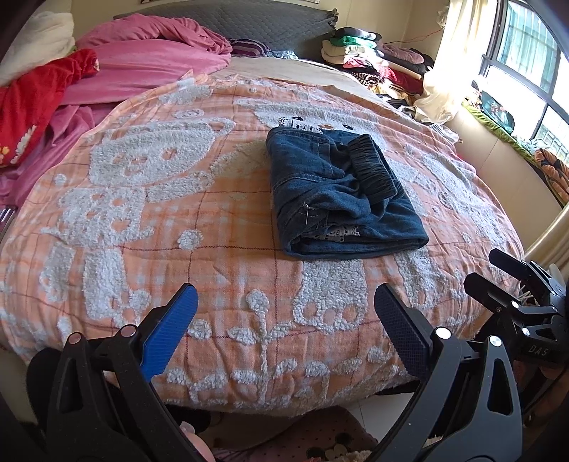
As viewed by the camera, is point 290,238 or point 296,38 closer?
point 290,238

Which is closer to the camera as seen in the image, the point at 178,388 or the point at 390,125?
the point at 178,388

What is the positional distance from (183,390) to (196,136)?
339mm

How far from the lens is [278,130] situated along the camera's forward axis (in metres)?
0.265

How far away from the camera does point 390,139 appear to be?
0.447 meters

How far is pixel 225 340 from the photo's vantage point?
0.151 meters

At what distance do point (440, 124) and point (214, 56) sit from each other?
160.9cm

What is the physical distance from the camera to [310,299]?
0.181 m

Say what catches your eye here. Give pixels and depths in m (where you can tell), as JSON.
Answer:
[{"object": "patterned floor mat", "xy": [320, 437]}, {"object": "window", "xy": [526, 60]}, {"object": "orange-and-white blanket", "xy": [178, 227], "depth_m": 0.196}, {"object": "red flowered cloth", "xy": [32, 103]}]

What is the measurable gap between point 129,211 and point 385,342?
0.296 metres

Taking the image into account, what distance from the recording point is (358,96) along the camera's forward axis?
63.7cm

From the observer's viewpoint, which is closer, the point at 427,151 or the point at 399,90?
the point at 427,151

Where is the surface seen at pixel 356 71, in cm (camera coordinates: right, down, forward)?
(57.1, -122.5, 134.4)

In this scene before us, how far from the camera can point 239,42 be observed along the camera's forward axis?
4.177 feet

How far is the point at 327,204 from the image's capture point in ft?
0.547

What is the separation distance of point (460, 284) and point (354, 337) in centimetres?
17.2

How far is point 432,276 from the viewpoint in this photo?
21.2 centimetres

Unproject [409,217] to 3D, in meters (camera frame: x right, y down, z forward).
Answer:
(0.148, -0.011, 0.228)
